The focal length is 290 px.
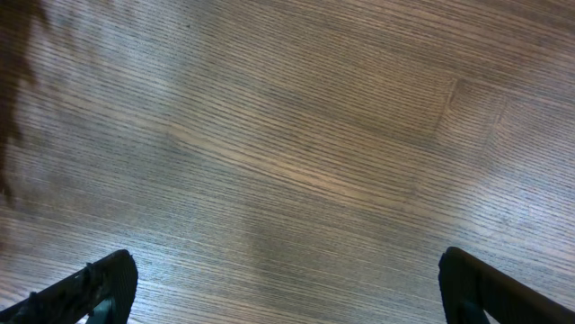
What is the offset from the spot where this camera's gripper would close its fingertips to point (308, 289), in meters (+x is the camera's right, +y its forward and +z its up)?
(0.015, 0.104, -0.053)

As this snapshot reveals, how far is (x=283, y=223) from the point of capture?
0.635ft

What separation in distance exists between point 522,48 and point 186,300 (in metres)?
0.278

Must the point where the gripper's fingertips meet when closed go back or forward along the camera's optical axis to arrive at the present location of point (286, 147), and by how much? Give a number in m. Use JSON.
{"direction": "forward", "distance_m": 0.093}

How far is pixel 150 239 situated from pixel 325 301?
12.5 centimetres

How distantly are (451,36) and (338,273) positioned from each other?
17.2cm

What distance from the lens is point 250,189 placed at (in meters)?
0.190

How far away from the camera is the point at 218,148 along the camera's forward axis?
0.187 meters

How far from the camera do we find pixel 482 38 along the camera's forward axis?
0.187m

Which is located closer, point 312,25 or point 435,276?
point 312,25

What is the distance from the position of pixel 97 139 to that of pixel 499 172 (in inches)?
10.46

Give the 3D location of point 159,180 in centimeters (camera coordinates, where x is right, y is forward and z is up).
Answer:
(-8.3, 18.7, -1.1)

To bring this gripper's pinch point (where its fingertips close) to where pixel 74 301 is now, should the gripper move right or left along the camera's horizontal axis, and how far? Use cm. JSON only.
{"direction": "left", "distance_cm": 4.9}

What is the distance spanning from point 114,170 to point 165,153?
0.114ft

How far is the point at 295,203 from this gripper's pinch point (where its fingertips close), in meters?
0.098

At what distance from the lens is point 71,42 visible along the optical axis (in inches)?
6.95

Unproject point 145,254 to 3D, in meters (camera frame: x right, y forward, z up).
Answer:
(-0.094, 0.192, -0.060)

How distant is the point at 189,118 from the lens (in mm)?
184

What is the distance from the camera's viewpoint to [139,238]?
0.626ft

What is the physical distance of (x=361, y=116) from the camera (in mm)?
189

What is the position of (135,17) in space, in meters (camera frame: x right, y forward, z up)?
(-0.094, 0.177, 0.089)

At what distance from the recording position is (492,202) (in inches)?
7.81

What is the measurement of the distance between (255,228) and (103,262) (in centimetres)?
11.8
